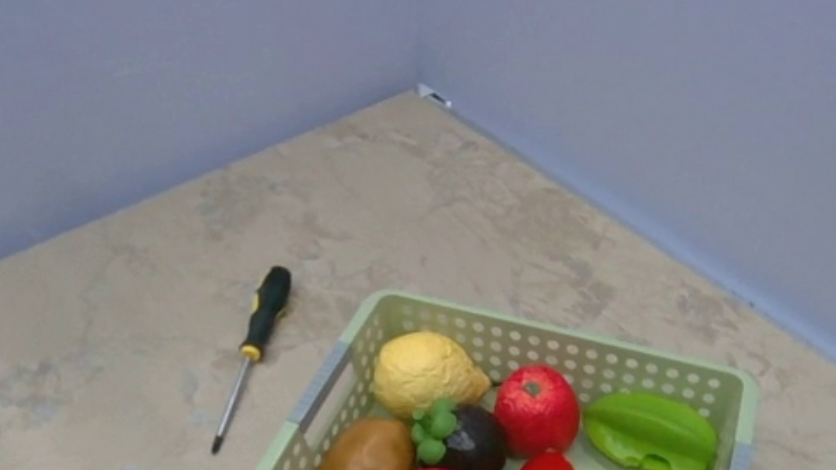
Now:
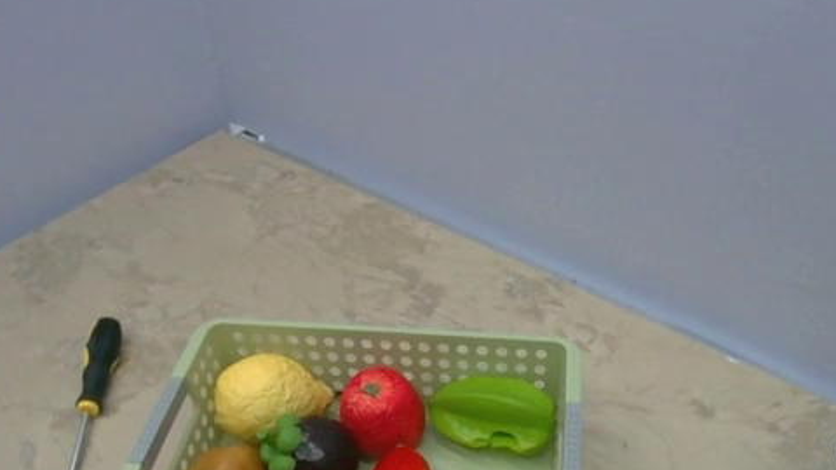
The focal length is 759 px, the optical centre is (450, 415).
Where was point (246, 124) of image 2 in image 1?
[435, 87]
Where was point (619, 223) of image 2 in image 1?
[818, 253]
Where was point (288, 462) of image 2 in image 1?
[438, 447]
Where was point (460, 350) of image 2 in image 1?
[629, 364]
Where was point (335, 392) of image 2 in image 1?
[492, 382]
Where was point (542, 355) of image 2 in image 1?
[714, 385]
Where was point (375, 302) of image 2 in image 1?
[541, 292]
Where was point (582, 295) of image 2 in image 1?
[760, 321]
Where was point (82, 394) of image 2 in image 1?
[247, 338]
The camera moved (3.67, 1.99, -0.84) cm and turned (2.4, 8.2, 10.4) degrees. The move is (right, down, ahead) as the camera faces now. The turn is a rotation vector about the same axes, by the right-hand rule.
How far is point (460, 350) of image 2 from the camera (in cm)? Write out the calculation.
Match in image 1: (629, 364)
Lens distortion: small
Without the rotation = (629, 364) rotated by (-2.4, -8.2, -10.4) degrees = (509, 376)
Shift in x = 509 − 460 = 49 px
Pixels from centre = 509 − 450 = 59 px
Depth = (focal length × move right − pixels from centre × move ahead) ÷ shift = (759 × 3.67 − 59 × (-0.84)) ÷ 49 = (2785.53 − (-49.56)) ÷ 49 = 2835.09 ÷ 49 = 57.9 cm
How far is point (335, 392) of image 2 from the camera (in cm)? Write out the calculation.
Match in image 1: (492, 382)
Lens distortion: small
Without the rotation = (492, 382) rotated by (-2.4, -8.2, -10.4) degrees = (380, 416)
Shift in x = 380 − 335 = 45 px
Pixels from centre = 380 − 450 = -70 px
Depth = (focal length × move right − pixels from centre × move ahead) ÷ shift = (759 × 3.67 − (-70) × (-0.84)) ÷ 45 = (2785.53 − 58.8) ÷ 45 = 2726.73 ÷ 45 = 60.6 cm
